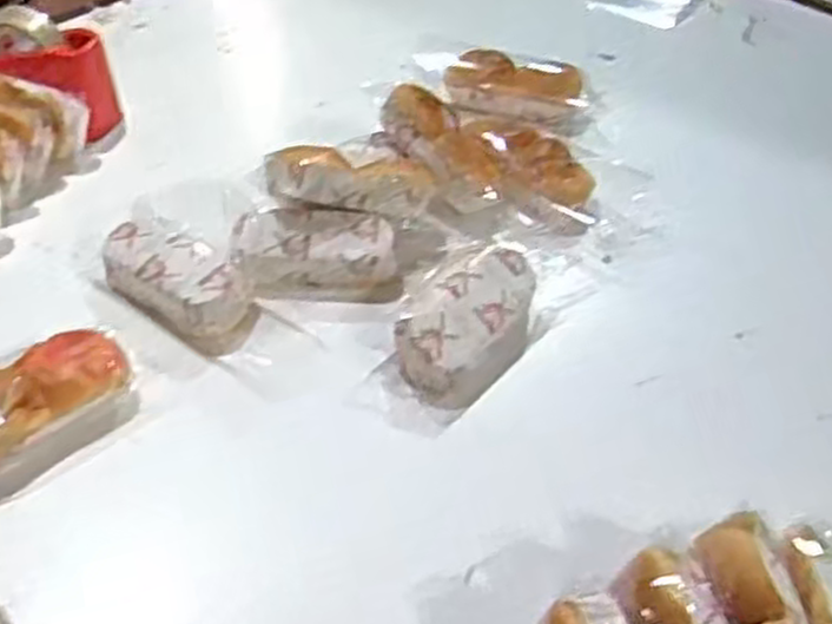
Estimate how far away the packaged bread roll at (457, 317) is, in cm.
75.5
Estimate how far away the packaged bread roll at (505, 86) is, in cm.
103.6
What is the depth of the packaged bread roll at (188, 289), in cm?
78.4
